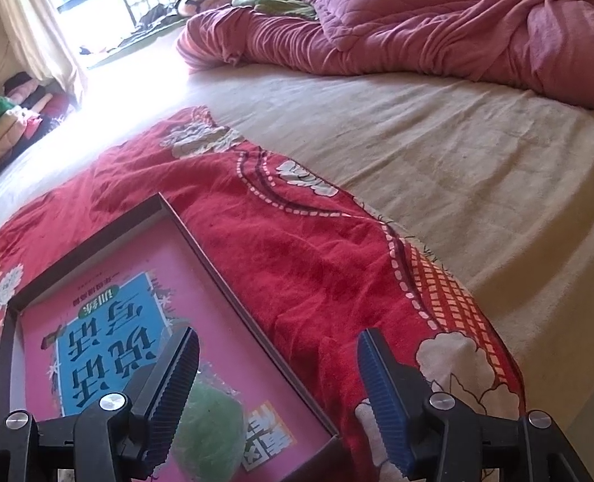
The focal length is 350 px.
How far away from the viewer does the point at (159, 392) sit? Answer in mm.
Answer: 81 millimetres
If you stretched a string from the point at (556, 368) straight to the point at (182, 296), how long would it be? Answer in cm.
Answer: 26.4 centimetres
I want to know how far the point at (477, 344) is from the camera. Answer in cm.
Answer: 15.6 centimetres
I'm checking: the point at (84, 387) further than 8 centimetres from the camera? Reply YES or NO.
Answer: YES
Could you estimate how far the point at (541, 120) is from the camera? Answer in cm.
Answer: 29.4 centimetres
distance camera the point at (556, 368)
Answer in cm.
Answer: 14.9 centimetres
